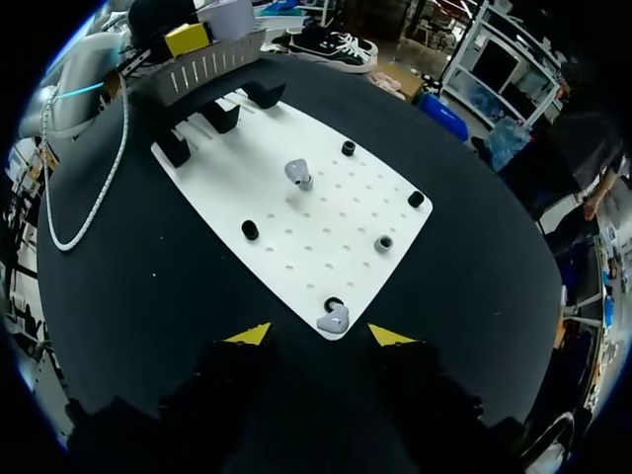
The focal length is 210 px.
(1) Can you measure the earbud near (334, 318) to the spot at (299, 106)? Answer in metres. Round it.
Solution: around 0.25 metres
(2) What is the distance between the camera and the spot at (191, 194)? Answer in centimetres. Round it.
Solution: around 16 centimetres
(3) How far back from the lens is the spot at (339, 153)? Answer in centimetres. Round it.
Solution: around 19 centimetres
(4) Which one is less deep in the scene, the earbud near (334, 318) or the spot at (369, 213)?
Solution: the earbud near (334, 318)
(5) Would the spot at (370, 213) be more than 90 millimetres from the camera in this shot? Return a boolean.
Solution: true
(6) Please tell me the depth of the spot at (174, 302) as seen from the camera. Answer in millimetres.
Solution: around 136 millimetres
